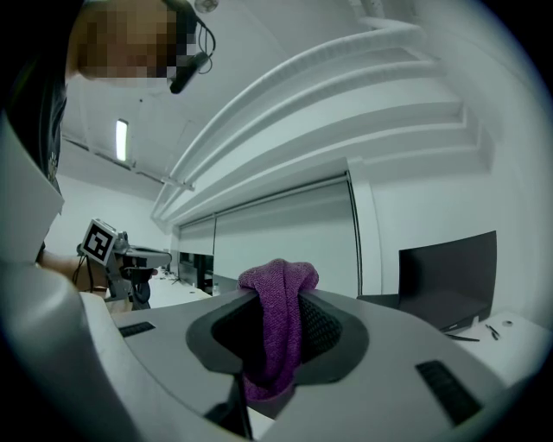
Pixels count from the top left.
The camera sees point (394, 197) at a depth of 552 mm.
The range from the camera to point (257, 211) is 1344 mm.
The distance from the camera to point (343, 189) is 889 mm.
